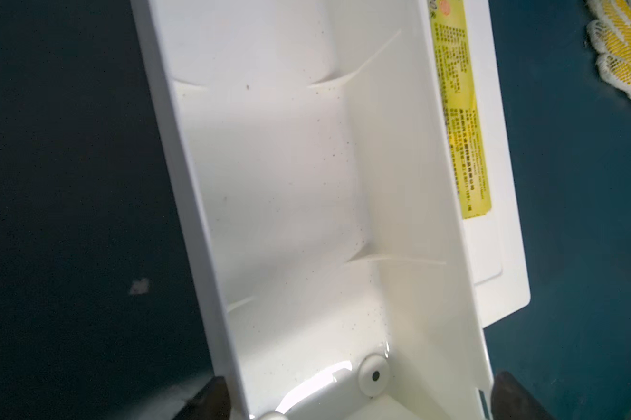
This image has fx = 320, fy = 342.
[request] How far do I shift left or right to line up with the yellow-white glove at (621, 32)? Round it. Reply in plain English.
[reply] To be in line with the yellow-white glove at (621, 32), the fingertips should slide 28 cm to the right.
[request] Does the hand have to go higher or lower in its camera image to point at the yellow-white glove at (621, 32)? Reply in plain English.
[reply] To aim directly at the yellow-white glove at (621, 32), the end effector must shift, in its own camera frame, up.
[request] Forward distance along the approach axis, fingertips to the yellow-white glove at (621, 32)? Round it. Reply in plain English.
[reply] The along-axis distance from the fingertips to the yellow-white glove at (621, 32) works out to 32 cm.
